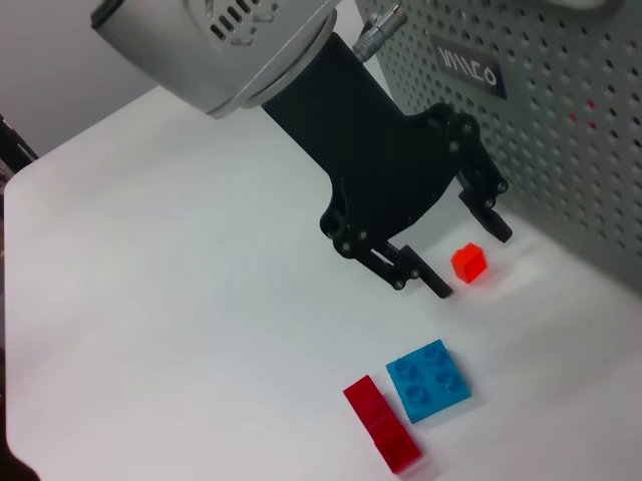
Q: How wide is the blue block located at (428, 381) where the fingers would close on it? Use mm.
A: About 31 mm
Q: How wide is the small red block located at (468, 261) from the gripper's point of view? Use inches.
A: About 0.7 in
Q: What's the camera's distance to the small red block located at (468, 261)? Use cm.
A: About 33.0 cm
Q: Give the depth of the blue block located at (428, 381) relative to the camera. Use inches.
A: About 11.7 in
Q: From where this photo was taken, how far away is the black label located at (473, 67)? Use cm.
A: About 28.7 cm
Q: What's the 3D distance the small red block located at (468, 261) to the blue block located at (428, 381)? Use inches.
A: About 2.8 in
